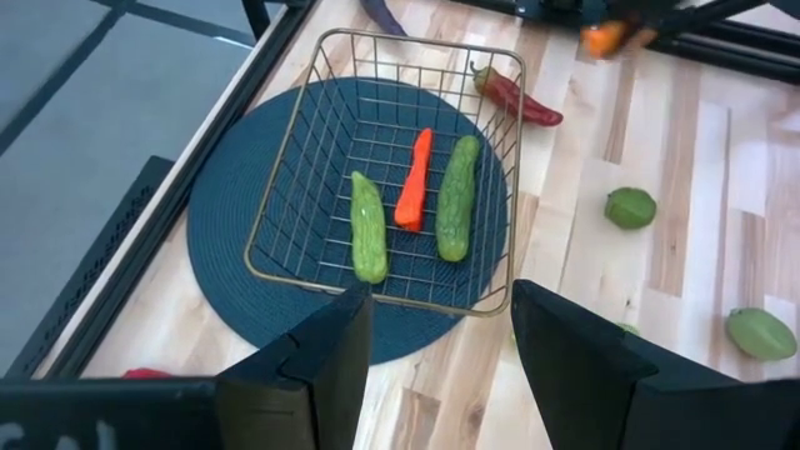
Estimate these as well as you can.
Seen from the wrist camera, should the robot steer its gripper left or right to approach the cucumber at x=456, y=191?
right
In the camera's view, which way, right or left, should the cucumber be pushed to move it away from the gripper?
right
